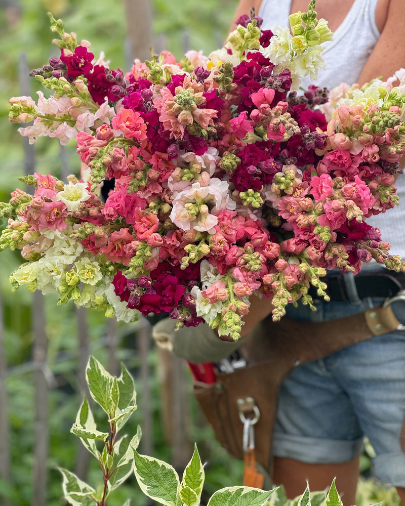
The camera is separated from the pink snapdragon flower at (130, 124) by 0.983 metres.
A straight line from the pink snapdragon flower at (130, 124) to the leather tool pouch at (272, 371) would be 0.511 metres long.
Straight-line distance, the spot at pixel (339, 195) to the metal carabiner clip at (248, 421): 0.494 metres.
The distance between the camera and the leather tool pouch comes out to 1.329 metres.
